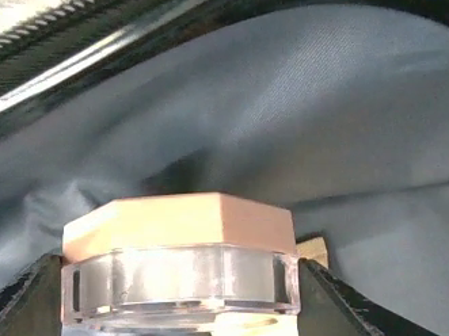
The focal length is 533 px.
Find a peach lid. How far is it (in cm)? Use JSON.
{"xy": [180, 240], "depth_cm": 12.5}
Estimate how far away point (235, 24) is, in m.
0.101
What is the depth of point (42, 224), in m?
0.189
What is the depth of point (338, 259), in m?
0.200
